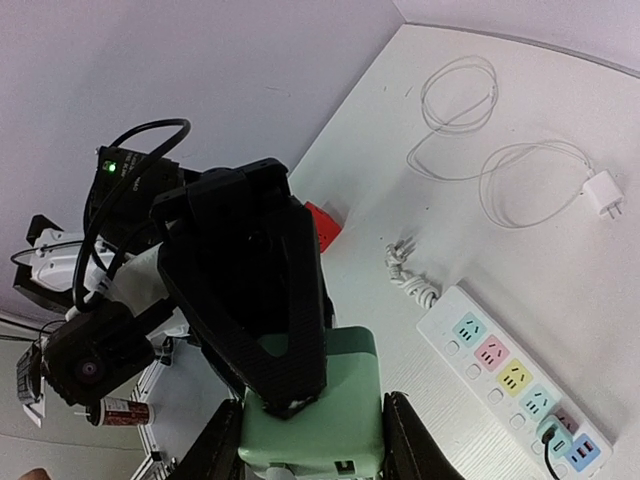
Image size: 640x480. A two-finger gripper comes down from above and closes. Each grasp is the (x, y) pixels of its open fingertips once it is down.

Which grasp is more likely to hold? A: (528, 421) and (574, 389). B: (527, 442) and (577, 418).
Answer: B

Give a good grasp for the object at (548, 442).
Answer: [[526, 436], [582, 430]]

